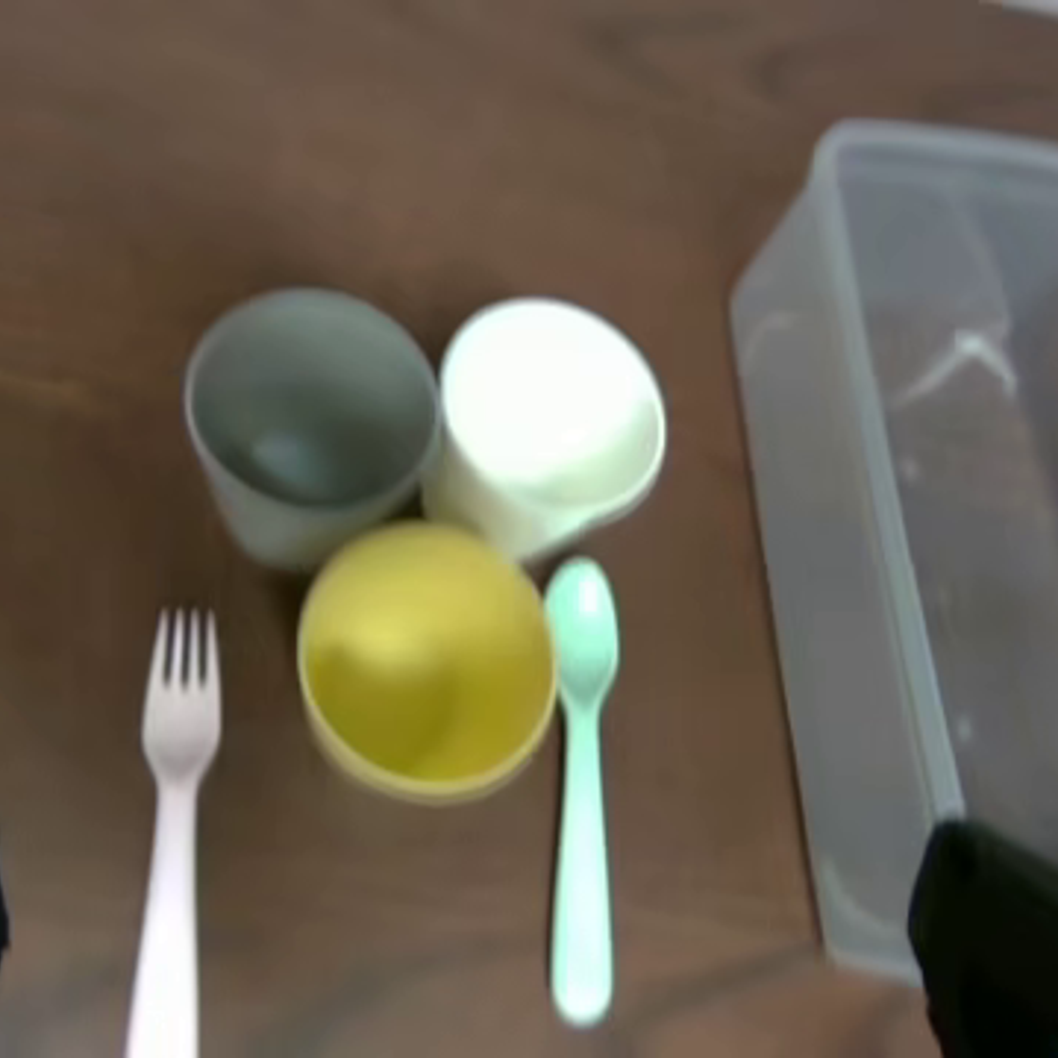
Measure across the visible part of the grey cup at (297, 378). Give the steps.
Real span ≈ 7.8 cm
Endpoints: (262, 298), (363, 526)
Span in pixels = √((363 - 262)² + (526 - 298)²) = 249 px
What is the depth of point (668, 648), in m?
0.382
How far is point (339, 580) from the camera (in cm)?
27.8
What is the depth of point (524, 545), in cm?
32.5
